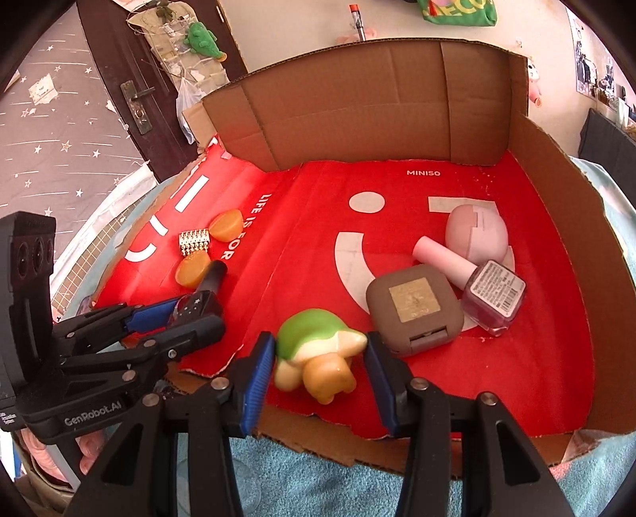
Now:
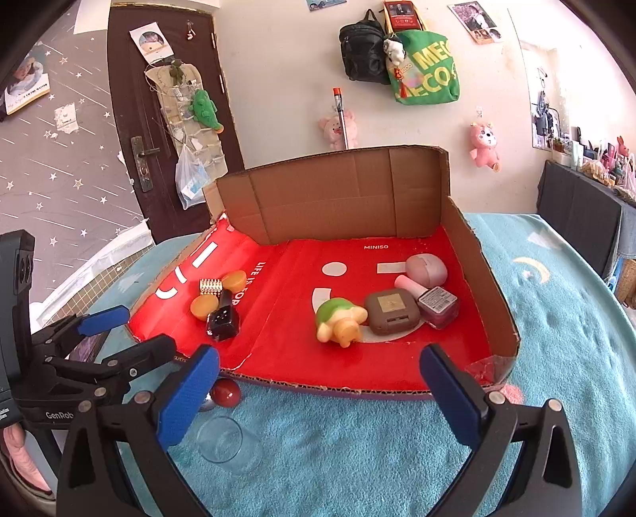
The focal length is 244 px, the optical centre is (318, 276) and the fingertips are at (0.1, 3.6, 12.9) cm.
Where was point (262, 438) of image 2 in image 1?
[261, 476]
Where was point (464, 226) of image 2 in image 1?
[564, 161]
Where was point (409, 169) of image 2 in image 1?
[469, 71]
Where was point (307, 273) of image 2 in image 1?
[328, 209]
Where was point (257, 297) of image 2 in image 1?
[257, 247]
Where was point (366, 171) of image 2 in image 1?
[408, 69]
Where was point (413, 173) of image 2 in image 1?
[474, 78]
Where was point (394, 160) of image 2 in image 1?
[448, 57]
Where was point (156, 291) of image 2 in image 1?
[125, 254]
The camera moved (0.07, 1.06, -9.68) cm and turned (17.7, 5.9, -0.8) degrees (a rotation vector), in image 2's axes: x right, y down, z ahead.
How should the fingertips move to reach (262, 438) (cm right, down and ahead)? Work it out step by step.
In image 1: (261, 476)
Lens distortion: too large to triangulate
Depth by eye ~ 15.4 cm
Right of the camera ~ -4.3 cm
Down from the camera ~ 12.5 cm
From the fingertips = (right, down, depth) - fingertips = (-4.3, 12.5, 15.4) - (0.1, 3.6, 12.9) = (-4.4, 8.9, 2.5) cm
Between the fingers? no
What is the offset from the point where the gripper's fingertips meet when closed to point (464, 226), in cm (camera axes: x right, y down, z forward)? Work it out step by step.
In image 1: (564, 161)
Lens distortion: too large to triangulate
Depth by eye ~ 20.6 cm
Right of the camera ~ 14.4 cm
Down from the camera ~ -4.9 cm
From the fingertips = (right, down, depth) - fingertips = (14.4, -4.9, 20.6) - (0.1, 3.6, 12.9) = (14.3, -8.5, 7.7) cm
Between the fingers? no
